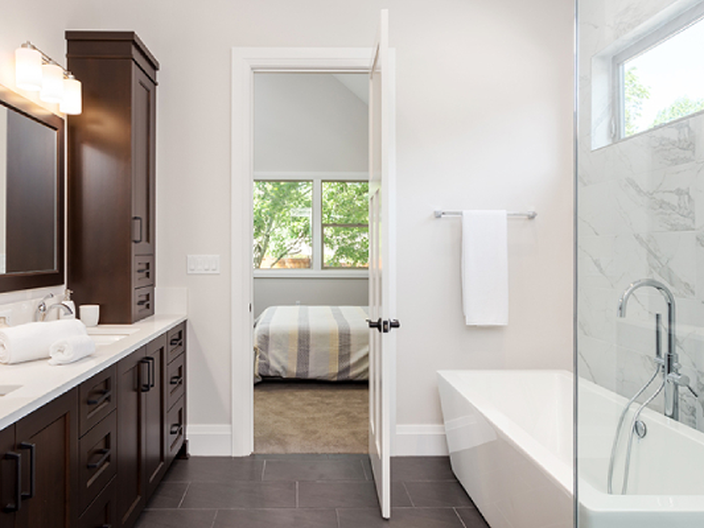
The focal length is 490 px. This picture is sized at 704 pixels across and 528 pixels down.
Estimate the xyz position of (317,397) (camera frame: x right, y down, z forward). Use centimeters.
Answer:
(-26, 99, 362)

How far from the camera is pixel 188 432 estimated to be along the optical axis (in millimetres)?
2630

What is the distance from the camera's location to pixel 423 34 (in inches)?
107

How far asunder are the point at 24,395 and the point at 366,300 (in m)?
5.16

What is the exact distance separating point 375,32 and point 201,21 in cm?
95

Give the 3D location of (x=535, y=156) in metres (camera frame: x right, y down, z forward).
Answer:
(1.02, -0.60, 2.82)

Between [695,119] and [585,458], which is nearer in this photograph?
[695,119]

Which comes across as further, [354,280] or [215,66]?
[354,280]

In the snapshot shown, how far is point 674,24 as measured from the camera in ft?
2.78

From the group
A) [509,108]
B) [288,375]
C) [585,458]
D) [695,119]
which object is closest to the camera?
[695,119]

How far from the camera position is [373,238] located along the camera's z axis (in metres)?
2.50

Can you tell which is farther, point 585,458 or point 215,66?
point 215,66

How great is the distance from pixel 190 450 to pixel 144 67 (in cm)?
203

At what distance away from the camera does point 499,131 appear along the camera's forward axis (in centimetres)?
279

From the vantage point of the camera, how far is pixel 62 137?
2.26m

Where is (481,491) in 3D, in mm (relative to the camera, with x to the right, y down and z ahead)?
(520, 928, 2038)

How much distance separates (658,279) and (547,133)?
84.5 inches

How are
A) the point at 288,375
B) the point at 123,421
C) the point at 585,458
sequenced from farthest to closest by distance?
1. the point at 288,375
2. the point at 123,421
3. the point at 585,458

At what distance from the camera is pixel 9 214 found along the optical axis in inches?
71.8

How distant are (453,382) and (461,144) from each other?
4.23 feet

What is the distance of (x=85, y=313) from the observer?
7.14 ft

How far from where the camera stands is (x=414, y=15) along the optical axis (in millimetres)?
2716

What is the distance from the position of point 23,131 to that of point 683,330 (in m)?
2.28
